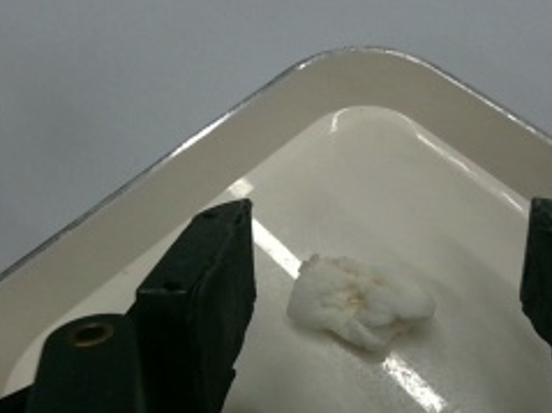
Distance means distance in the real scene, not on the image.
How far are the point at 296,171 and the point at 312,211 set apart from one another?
1.5 cm

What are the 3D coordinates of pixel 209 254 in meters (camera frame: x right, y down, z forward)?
(-0.010, 0.007, 0.077)

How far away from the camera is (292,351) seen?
0.12m

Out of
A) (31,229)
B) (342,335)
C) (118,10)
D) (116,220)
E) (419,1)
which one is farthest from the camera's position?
(118,10)

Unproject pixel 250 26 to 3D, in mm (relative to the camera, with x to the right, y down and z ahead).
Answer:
(-9, -68, 190)

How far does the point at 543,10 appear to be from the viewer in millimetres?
166

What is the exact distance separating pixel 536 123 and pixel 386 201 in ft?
0.18

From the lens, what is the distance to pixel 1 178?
0.566ft

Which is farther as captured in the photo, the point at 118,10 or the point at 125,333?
the point at 118,10

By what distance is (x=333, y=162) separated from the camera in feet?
0.48

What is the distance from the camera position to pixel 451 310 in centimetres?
11.7

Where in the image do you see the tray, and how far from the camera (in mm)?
(144, 185), 136 mm

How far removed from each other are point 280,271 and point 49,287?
0.06m

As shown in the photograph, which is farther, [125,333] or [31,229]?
[31,229]

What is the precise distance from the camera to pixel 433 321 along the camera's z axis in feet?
0.38

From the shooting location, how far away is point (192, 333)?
6.7 centimetres

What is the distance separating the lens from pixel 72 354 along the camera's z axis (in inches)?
2.56

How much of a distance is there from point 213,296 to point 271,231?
66mm
